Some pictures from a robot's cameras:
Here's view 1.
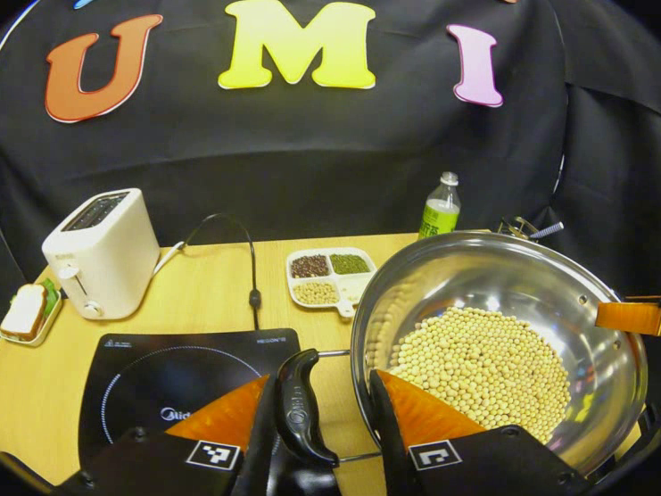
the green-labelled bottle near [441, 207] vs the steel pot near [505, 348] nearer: steel pot
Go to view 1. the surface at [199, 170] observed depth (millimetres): 567
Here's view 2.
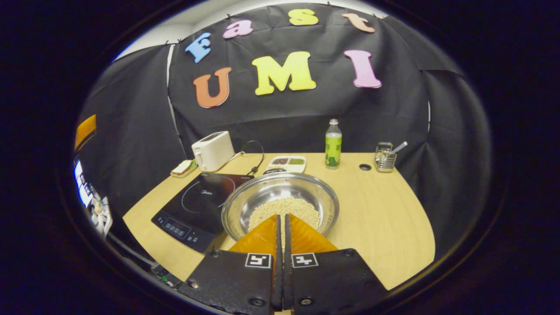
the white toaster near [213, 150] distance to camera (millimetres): 605
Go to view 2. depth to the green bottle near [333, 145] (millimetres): 498
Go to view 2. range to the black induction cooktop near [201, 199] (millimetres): 375
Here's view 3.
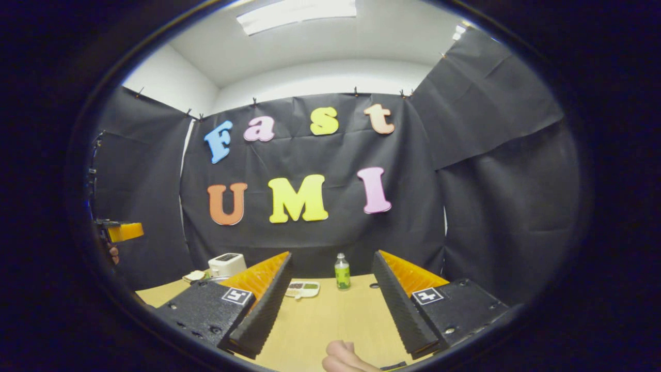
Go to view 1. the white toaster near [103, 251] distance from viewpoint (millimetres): 299
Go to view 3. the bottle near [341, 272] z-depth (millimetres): 605
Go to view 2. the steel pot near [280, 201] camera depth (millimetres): 388
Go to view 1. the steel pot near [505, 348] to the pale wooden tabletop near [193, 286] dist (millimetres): 464
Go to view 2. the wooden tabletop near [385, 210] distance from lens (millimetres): 292
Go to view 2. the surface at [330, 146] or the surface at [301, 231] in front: surface at [301, 231]
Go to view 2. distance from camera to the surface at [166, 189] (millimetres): 498
